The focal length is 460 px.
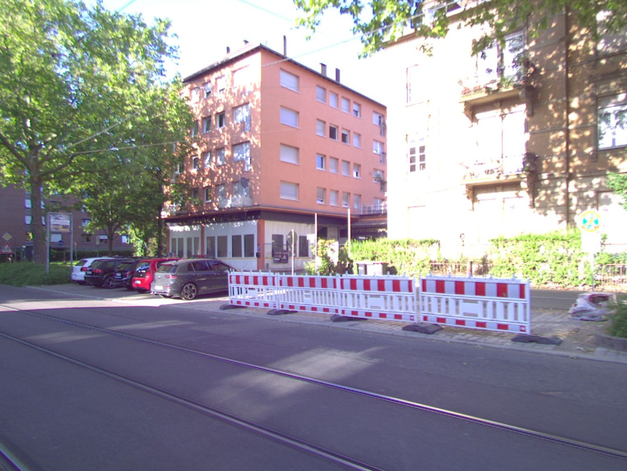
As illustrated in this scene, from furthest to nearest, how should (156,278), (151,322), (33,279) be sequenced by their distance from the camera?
(33,279) → (156,278) → (151,322)

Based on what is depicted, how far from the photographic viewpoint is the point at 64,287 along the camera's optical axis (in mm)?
24144

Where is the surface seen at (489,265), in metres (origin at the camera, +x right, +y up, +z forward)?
(7.15, -1.16, 18.35)

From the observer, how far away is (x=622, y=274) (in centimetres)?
1698

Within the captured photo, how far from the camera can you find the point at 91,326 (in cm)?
1012

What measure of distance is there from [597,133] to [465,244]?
698 cm

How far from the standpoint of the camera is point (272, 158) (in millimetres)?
34293

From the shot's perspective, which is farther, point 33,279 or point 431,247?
point 33,279

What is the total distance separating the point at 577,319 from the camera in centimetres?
1018

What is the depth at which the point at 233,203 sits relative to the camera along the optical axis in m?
33.8

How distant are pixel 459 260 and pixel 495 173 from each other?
16.0 ft

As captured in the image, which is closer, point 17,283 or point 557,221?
point 557,221

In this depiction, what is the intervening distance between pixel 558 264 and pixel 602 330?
8.95 metres

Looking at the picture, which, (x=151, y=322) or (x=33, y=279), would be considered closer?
(x=151, y=322)

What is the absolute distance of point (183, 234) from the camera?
4041cm

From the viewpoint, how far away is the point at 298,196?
36605 mm

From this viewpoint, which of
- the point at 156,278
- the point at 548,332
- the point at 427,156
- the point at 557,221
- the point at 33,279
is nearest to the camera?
the point at 548,332

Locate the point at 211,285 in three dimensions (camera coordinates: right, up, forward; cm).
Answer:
(-391, -186, 1749)

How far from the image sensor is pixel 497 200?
21398 millimetres

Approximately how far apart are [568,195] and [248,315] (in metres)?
15.1

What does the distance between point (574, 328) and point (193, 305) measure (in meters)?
11.1

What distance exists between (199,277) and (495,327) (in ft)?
37.8

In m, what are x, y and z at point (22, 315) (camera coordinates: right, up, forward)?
(-7.70, -2.05, 12.22)
